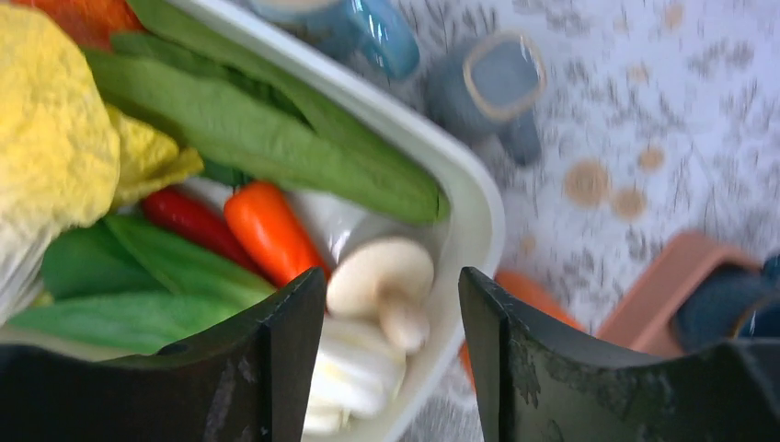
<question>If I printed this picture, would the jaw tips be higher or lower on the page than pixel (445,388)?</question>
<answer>higher</answer>
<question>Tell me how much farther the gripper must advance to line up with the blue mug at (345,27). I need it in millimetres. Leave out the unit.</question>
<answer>135</answer>
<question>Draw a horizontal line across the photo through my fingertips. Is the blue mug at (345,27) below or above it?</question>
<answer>above</answer>
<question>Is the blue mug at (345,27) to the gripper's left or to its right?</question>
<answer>left</answer>
